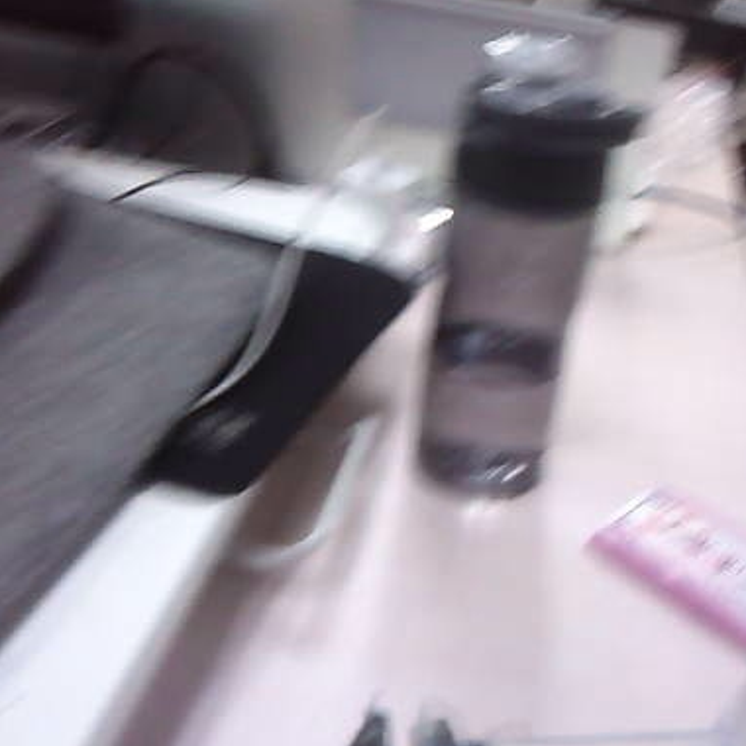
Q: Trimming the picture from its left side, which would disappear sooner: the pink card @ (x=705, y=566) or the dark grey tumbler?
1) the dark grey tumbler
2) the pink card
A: 1
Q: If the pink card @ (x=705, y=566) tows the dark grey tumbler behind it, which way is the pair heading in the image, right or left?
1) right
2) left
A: 1
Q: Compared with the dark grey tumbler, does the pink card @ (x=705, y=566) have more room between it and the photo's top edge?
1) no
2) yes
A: 2
